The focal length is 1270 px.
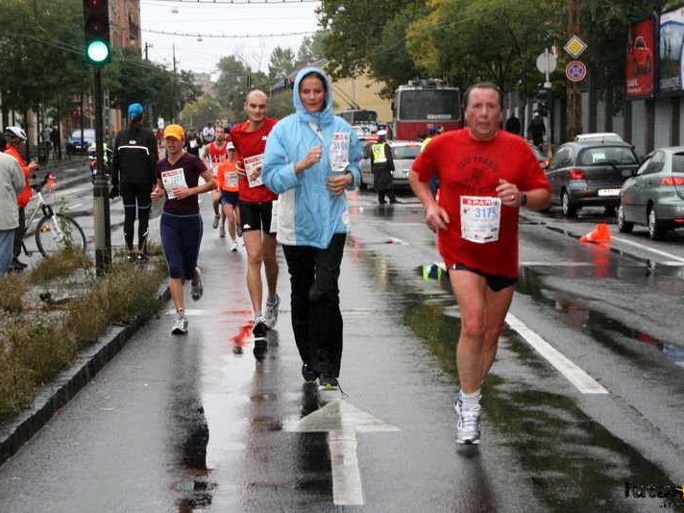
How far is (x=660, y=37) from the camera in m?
41.3

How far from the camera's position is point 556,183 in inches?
1071

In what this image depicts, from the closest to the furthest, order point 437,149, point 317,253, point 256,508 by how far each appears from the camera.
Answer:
point 256,508
point 437,149
point 317,253

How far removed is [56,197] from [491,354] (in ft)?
95.9

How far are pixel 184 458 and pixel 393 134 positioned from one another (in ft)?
151

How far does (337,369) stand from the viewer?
27.0 ft

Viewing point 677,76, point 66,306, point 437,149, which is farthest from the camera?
point 677,76

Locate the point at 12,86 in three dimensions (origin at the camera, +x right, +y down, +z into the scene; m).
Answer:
(-14.84, -7.65, 57.21)

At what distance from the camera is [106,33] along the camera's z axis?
1329 centimetres

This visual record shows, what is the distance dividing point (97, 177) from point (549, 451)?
782 centimetres

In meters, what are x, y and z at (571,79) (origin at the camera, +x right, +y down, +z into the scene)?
(6.36, -4.92, 35.42)

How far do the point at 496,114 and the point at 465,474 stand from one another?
1.90 m

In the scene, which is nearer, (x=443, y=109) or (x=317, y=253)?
(x=317, y=253)

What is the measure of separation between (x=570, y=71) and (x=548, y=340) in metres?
25.4

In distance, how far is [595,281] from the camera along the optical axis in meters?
14.6

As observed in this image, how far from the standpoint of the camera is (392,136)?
179ft

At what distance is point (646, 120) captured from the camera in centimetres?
4619

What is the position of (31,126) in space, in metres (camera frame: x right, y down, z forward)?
(-16.76, -7.02, 68.44)

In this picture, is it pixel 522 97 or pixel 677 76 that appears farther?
pixel 522 97

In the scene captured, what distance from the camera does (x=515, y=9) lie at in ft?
162

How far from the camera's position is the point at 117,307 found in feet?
35.8

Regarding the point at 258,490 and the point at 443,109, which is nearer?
the point at 258,490

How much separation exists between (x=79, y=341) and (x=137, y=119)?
622 cm
